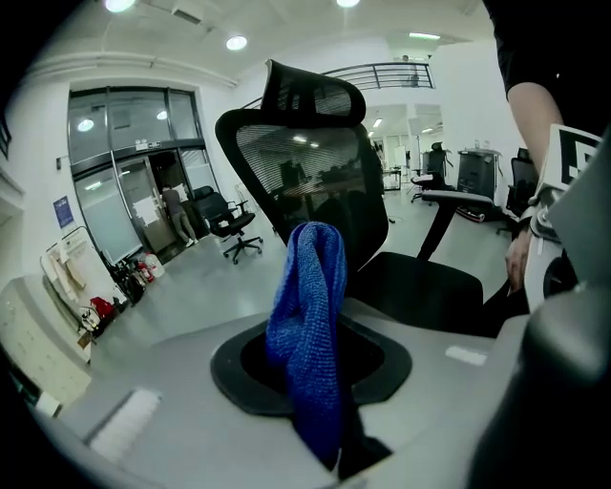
Pixel 389,228: more than 3.7 m from the lens or not?
Answer: No.
Point to any seat, then give the depth in m.
Answer: 420,286, 0.4 m
